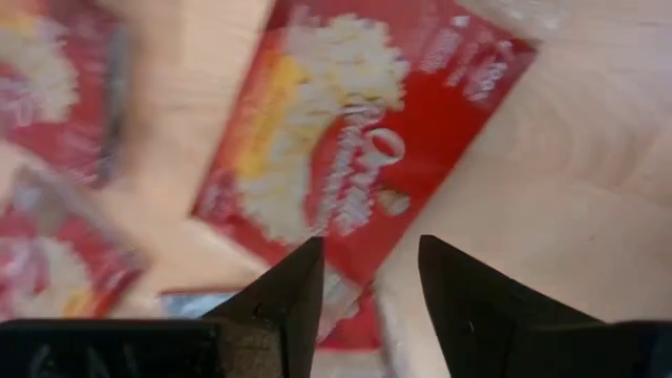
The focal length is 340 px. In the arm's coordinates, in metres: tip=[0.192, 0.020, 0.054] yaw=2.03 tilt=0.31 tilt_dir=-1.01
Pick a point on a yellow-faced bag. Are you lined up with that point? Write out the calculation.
Yellow-faced bag: at (357, 158)
Where the gripper would land: (394, 192)
Gap right in the picture ≈ -0.018 m
Gap up in the picture ≈ 0.014 m
Picture right, in the arm's axes = (cos(yaw), sin(yaw)) = (cos(2.03), sin(2.03)) = (-0.443, 0.896)
Picture up, in the arm's axes = (-sin(yaw), cos(yaw)) = (-0.896, -0.443)
Move = gap right · picture right + gap up · picture up = -0.018 · (-0.443, 0.896) + 0.014 · (-0.896, -0.443) = (-0.005, -0.022) m
Goal = tip + move = (0.192, 0.020) + (-0.005, -0.022) = (0.187, -0.002) m
Distance to move = √((-0.005)² + (-0.022)²) = 0.023 m
Lined up (within 0.02 m)? 0.023 ≥ 0.02, so no
